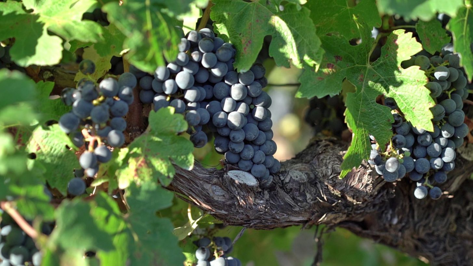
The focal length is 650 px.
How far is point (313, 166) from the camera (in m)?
0.587
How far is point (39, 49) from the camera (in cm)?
46.2
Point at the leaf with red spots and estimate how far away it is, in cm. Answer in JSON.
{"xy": [370, 88], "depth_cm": 52.9}
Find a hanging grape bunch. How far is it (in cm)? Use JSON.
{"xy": [420, 141], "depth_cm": 53.9}
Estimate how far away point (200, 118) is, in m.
0.500
